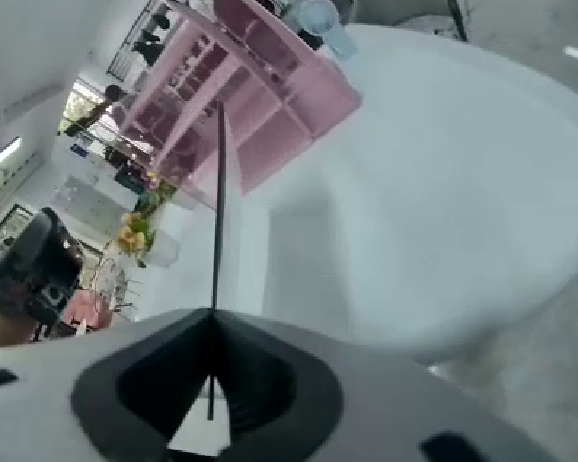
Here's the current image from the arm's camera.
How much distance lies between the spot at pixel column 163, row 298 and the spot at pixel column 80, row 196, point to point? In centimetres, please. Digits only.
475.3
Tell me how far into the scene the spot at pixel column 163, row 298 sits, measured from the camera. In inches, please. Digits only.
16.6
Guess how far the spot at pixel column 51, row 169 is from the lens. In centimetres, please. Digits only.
282.4
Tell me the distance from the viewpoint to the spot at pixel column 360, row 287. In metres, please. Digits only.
0.216
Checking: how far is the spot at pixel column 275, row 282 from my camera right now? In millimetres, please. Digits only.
276
